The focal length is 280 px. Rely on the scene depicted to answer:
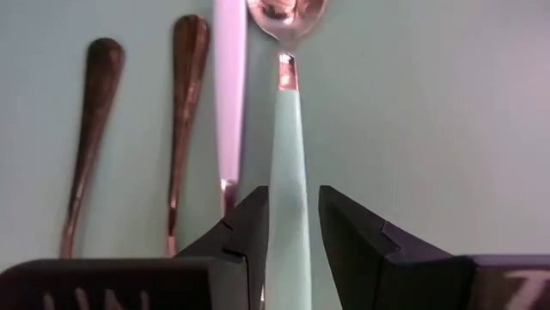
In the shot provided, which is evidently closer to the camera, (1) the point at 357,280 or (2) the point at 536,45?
(1) the point at 357,280

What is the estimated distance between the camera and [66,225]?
0.127 metres

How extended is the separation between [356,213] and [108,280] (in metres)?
0.065

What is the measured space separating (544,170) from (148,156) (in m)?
0.188

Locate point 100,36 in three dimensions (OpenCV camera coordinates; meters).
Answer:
(-0.085, -0.058, 0.137)

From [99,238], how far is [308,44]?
0.440ft

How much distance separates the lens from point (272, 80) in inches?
5.32

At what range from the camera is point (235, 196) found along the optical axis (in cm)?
12.9

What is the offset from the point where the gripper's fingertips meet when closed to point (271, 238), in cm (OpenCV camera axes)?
(-1.1, 1.7, 1.0)

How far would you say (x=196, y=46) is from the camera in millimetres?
134

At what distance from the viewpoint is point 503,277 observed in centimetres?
3.6

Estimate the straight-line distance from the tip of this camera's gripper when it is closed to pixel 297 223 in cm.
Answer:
1.6

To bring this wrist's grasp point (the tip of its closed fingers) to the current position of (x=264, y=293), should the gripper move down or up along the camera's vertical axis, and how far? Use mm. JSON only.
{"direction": "down", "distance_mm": 41}

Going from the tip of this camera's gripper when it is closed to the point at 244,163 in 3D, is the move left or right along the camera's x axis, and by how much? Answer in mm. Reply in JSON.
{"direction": "left", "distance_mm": 24}

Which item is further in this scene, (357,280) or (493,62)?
(493,62)

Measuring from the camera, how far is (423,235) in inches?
5.06

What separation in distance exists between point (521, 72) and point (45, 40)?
235mm

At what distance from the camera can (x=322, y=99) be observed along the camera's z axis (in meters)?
0.135

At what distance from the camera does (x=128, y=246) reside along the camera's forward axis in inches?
5.01

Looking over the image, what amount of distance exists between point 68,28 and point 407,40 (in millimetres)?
168

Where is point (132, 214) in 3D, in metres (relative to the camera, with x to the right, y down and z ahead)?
(-0.065, 0.028, 0.129)

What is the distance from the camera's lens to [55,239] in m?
0.127

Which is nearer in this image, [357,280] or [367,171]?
[357,280]

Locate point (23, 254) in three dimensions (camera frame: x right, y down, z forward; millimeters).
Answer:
(-114, 46, 127)

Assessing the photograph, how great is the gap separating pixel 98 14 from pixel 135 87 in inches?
1.68
